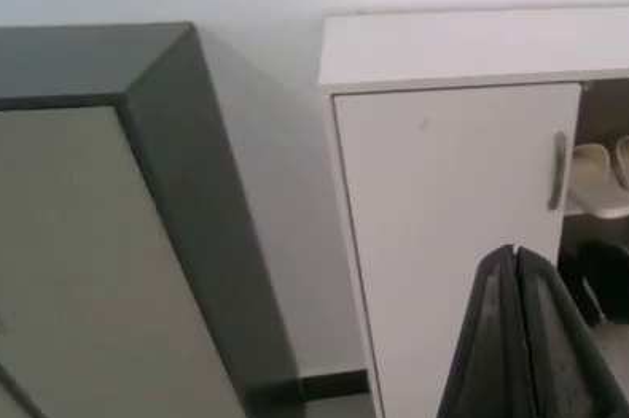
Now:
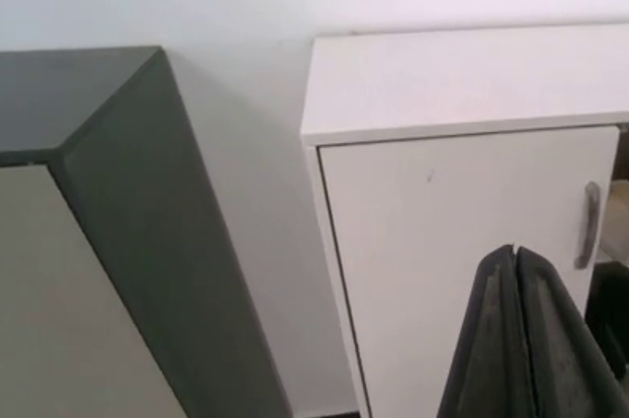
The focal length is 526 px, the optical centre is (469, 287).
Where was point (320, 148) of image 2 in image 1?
[335, 96]
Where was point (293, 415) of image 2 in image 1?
[300, 373]
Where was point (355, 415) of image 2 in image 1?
[361, 372]
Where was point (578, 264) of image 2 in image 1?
[550, 205]
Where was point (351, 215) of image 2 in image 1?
[359, 156]
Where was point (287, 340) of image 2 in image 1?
[296, 301]
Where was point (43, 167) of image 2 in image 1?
[112, 109]
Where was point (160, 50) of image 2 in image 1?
[191, 26]
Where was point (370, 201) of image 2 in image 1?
[375, 144]
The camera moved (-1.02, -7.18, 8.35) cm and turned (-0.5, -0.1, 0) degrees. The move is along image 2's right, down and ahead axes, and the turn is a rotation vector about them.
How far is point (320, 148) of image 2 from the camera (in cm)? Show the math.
Same point in image 1: (335, 96)
Lens distortion: small
With the camera's turn undone = (335, 96) rotated by (0.5, 0.1, 0) degrees = (336, 91)
Parallax in y = 91 - 148 = -57 px
Pixels from centre = 91 - 287 = -196 px
Depth = (focal length * move down - pixels from centre * move ahead) / parallax = (526 * (-7.18) - (-196) * 8.35) / (-57) = (-3776.68 - (-1636.6)) / (-57) = -2140.08 / (-57) = 37.5 cm
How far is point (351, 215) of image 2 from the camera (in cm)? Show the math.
Same point in image 1: (359, 156)
Lens distortion: small
With the camera's turn undone = (359, 156) rotated by (0.5, 0.1, 0) degrees = (360, 151)
Parallax in y = 151 - 215 = -64 px
Pixels from centre = 151 - 287 = -136 px
Depth = (focal length * move down - pixels from centre * move ahead) / parallax = (526 * (-7.18) - (-136) * 8.35) / (-64) = (-3776.68 - (-1135.6)) / (-64) = -2641.08 / (-64) = 41.3 cm
